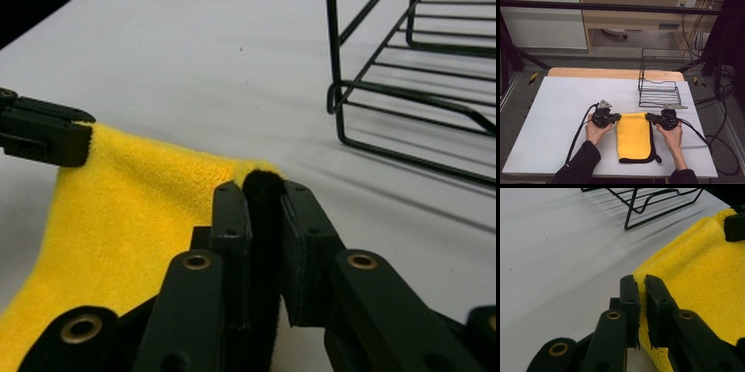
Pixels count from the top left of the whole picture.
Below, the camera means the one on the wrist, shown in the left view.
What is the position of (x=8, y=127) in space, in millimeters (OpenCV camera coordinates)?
(-116, -28, 156)

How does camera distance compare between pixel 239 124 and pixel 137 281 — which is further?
pixel 239 124

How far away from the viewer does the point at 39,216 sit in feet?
0.768

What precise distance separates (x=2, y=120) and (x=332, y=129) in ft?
0.599

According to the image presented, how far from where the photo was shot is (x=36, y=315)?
0.171 m

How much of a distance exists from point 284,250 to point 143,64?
0.307 metres

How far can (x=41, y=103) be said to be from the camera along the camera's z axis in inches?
6.82

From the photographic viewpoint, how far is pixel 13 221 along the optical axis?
0.782 ft

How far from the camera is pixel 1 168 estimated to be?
285 millimetres

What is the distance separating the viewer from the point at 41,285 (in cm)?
18.2

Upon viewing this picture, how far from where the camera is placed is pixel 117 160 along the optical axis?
170mm

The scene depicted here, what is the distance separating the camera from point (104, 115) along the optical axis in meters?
0.294

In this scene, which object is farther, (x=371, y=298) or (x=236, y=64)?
(x=236, y=64)

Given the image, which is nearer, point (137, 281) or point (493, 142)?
point (137, 281)

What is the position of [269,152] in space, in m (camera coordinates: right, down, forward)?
(0.013, -0.021, 0.218)

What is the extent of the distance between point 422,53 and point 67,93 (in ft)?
1.064

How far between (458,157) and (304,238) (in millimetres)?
151
